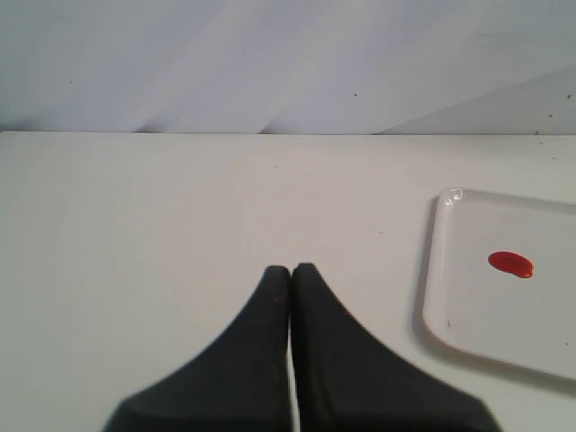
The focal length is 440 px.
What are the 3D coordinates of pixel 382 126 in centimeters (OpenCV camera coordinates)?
(15.3, -11.1, 70.6)

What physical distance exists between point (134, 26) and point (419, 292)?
52.0cm

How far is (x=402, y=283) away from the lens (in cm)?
41.3

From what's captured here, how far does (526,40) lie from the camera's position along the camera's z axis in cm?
61.1

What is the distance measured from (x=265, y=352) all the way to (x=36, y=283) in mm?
423

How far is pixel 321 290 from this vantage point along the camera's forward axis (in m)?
0.108

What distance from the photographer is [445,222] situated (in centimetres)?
49.5

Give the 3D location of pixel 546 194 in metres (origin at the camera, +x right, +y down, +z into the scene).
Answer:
(0.317, -0.002, 0.545)

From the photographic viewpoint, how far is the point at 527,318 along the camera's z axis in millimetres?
371

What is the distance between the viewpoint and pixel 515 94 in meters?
0.660

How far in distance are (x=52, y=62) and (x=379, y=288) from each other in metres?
0.587

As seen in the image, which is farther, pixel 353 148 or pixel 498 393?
pixel 353 148

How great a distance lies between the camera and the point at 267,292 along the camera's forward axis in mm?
110

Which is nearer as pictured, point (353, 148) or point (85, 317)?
point (85, 317)

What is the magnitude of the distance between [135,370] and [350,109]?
493 mm

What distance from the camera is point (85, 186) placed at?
594 mm

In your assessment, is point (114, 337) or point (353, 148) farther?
point (353, 148)

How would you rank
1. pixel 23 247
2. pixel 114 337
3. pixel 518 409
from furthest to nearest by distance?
pixel 23 247
pixel 114 337
pixel 518 409

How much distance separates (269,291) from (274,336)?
0.085 ft

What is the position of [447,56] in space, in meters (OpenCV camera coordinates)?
(0.228, -0.198, 0.631)

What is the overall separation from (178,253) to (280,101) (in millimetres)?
326

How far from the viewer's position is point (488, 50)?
0.623 meters

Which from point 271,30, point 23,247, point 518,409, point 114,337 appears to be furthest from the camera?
point 271,30
